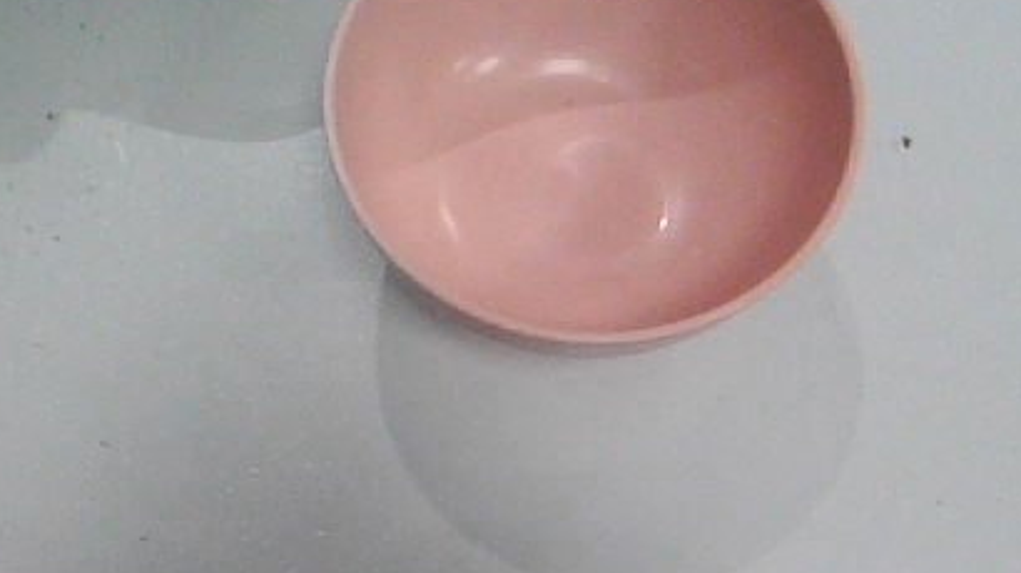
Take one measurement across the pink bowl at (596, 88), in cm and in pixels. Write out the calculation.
Physical span ≈ 13.5 cm
Opposite edges: (327, 108), (860, 108)
Span in pixels = 860 - 327 = 533 px
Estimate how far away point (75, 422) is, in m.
0.343
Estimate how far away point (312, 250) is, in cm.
36.1
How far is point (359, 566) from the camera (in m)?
0.328
